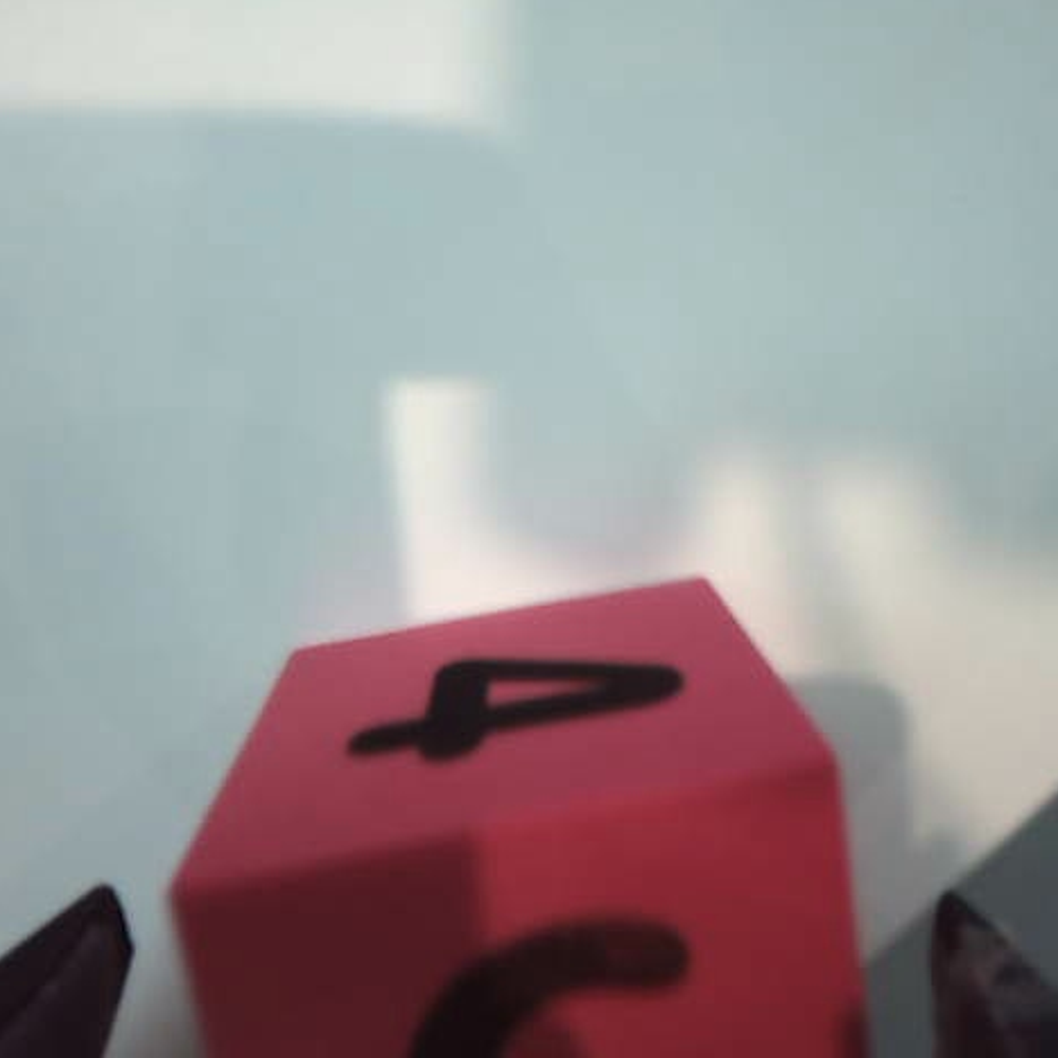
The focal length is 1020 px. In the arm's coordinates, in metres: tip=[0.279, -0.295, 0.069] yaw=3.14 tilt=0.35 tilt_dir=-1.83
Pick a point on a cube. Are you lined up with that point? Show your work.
Cube: at (527, 842)
Where the gripper would land: (524, 929)
Gap right in the image ≈ 0.000 m
Gap up in the image ≈ 0.016 m
Image right, in the arm's axes = (cos(yaw), sin(yaw)) = (cos(3.14), sin(3.14)) = (-1.000, 0.002)
Image up, in the arm's axes = (-sin(yaw), cos(yaw)) = (-0.002, -1.000)
Move = gap right × image right + gap up × image up = 0.000 × (-1.000, 0.002) + 0.016 × (-0.002, -1.000) = (0.000, -0.016) m
Goal = tip + move = (0.279, -0.295) + (0.000, -0.016) = (0.279, -0.311) m
Length of the move = √(0.000² + (-0.016)²) = 0.016 m
Lined up (within 0.02 m)? 0.016 < 0.02, so yes
